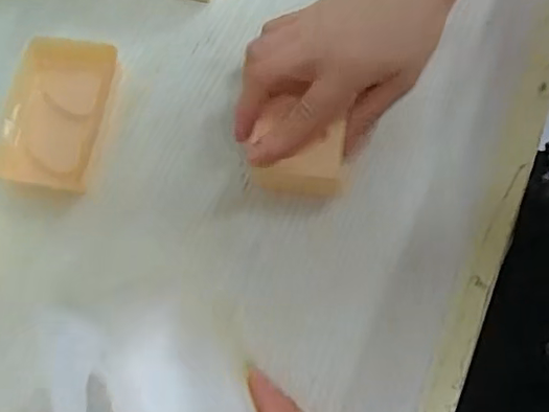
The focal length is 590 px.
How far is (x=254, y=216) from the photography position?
0.366 m

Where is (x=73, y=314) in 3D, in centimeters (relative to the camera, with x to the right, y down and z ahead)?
(-11.7, 6.2, 34.9)

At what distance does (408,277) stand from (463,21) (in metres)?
0.188

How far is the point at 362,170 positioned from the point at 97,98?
0.597ft

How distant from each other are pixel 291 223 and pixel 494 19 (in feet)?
0.679

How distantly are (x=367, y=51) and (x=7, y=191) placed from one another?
24.0 centimetres

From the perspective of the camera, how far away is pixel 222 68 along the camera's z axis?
0.400 meters

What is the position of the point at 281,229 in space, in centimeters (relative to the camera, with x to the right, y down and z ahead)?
(0.5, 1.4, 36.5)

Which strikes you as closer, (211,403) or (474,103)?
(211,403)

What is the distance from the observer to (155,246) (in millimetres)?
362

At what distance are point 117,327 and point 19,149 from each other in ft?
0.450

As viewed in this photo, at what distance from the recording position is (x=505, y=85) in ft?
1.276

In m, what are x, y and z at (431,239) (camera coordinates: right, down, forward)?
(0.097, 0.020, 0.359)

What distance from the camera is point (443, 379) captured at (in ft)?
1.101

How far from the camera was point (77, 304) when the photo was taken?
351 millimetres

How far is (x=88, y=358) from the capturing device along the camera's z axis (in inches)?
13.34

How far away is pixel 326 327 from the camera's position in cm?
34.8

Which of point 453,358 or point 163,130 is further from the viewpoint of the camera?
point 163,130

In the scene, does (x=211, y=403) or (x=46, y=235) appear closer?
(x=211, y=403)

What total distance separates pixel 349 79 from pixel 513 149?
0.405 ft

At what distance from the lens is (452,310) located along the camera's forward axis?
347 millimetres
